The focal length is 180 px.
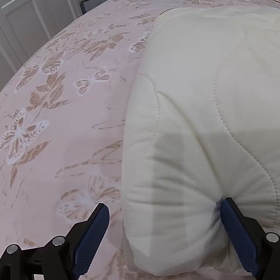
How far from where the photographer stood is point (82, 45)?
0.382 m

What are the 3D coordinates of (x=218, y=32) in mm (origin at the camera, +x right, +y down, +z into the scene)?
(58, -86, 114)

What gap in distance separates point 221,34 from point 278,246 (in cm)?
14.3

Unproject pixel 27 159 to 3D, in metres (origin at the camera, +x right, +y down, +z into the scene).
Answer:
(-0.157, 0.022, 0.212)

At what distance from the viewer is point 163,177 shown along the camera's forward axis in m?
0.098

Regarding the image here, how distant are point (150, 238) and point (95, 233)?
32 millimetres

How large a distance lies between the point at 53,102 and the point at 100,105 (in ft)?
0.316

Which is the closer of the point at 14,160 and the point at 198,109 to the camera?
the point at 198,109

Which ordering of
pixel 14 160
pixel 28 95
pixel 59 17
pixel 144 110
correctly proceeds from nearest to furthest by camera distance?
pixel 144 110, pixel 14 160, pixel 28 95, pixel 59 17

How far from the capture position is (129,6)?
22.18 inches

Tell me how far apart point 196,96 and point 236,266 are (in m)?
0.114

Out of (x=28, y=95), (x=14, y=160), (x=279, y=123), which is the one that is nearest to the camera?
(x=279, y=123)

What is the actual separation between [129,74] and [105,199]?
0.189m

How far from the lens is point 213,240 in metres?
0.091

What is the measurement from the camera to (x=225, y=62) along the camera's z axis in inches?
3.90

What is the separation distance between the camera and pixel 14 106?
0.979 ft

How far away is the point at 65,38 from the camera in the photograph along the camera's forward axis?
0.450m

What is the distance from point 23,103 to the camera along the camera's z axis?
0.294 metres

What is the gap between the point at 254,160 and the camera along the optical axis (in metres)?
0.085

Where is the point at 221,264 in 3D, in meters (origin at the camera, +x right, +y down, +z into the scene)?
(0.054, 0.086, 0.092)

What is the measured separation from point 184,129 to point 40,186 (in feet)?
0.580

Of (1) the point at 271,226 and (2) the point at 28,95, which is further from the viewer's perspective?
(2) the point at 28,95
